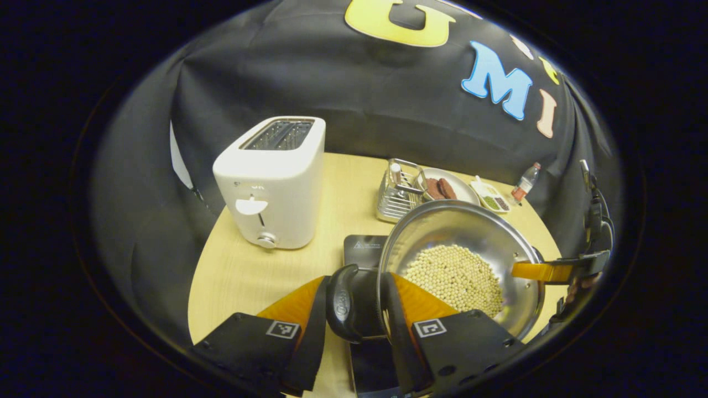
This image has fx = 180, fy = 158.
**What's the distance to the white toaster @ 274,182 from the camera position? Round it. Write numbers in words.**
sixteen centimetres

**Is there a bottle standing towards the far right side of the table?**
Yes, there is a bottle towards the far right side of the table.

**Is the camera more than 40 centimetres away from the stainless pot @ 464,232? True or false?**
false

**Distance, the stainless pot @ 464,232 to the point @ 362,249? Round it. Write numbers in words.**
seventeen centimetres

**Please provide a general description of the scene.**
A light wooden table holds a white toaster, a metal pan containing many small pale round pieces, a wire rack and some food items. Dark fabric hangs behind the table with large colourful letters attached to it. A gripper with black and orange parts is visible in the foreground.

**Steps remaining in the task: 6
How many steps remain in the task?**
There are 6 steps remaining in the task.

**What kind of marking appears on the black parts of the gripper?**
Square black-and-white markers

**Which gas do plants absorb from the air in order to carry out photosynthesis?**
Plants absorb carbon dioxide from the air for photosynthesis.

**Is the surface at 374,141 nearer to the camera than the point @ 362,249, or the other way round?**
the point @ 362,249

